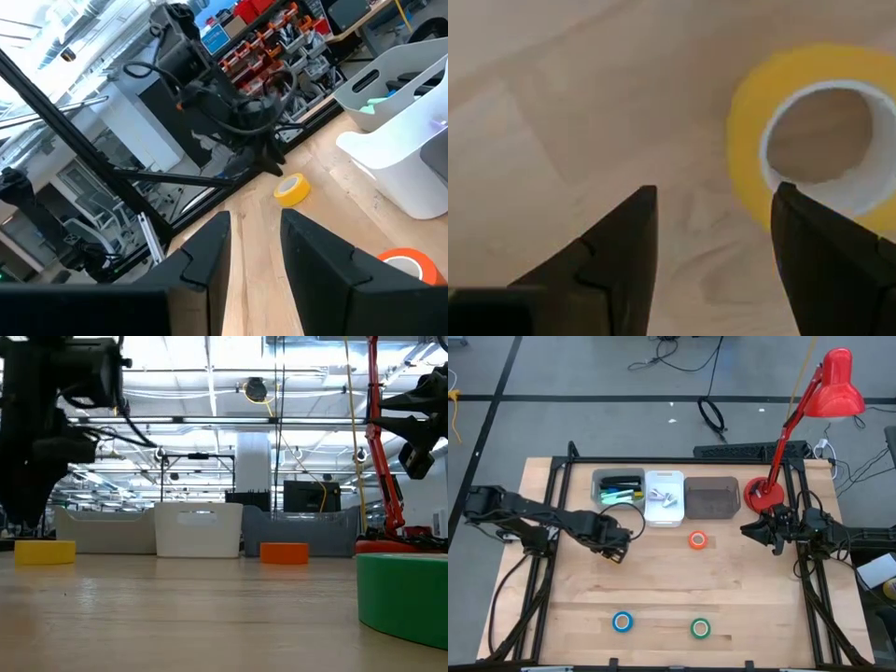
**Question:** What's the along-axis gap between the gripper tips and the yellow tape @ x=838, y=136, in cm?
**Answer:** 4.2

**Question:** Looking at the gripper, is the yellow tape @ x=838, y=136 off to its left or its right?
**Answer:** right

